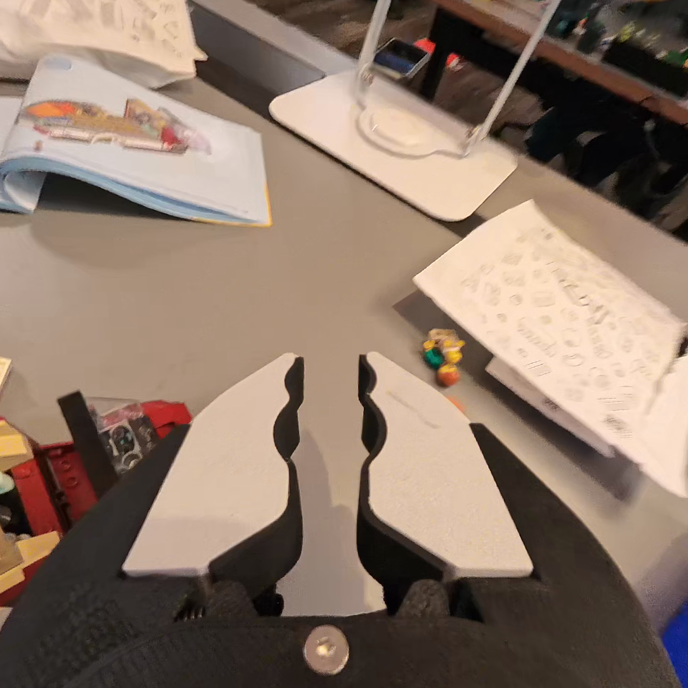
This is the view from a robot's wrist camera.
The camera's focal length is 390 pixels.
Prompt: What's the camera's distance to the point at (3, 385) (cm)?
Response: Somewhere near 19.2 centimetres.

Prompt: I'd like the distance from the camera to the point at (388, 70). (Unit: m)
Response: Somewhere near 1.829 metres.

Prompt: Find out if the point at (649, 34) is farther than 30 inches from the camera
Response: yes

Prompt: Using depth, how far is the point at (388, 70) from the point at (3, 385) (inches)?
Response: I get 81.0 inches.

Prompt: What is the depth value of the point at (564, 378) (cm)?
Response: 24.3 centimetres.

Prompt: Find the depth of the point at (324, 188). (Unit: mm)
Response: Approximately 349 millimetres.

